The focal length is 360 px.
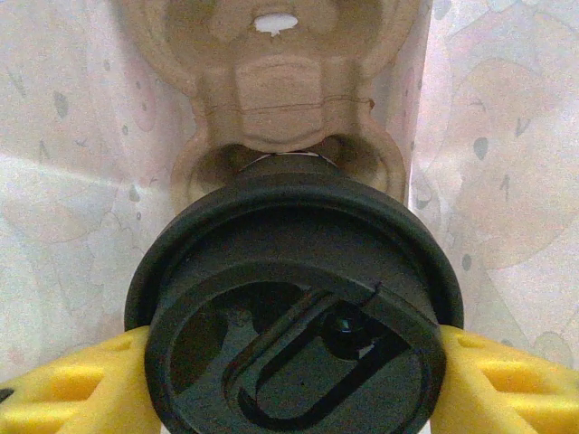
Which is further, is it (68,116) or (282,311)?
(68,116)

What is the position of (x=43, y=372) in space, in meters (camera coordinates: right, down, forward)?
(-0.049, 0.031, 0.071)

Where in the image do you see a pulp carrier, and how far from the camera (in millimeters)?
[281, 100], 139 millimeters

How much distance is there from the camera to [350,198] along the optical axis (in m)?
0.076

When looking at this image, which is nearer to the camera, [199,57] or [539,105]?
[539,105]

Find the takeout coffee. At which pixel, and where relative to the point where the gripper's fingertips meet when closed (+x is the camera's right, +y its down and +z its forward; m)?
[294, 316], offset (-0.001, -0.015, -0.022)

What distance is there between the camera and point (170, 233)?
7.8cm

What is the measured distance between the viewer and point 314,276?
0.214ft

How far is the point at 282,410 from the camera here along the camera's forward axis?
81 millimetres

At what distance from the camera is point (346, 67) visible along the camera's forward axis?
13.8cm

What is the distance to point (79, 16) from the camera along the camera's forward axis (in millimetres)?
109

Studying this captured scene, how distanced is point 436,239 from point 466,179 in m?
0.031

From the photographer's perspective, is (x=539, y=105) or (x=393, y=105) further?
(x=393, y=105)

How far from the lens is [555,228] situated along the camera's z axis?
0.291 feet

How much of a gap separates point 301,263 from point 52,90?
0.086 m

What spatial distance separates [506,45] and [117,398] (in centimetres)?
12.8

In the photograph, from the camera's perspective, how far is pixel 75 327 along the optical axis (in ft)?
0.332

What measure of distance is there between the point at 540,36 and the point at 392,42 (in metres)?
0.054

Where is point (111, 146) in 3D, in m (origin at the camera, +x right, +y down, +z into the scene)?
(-0.064, -0.025, 0.127)
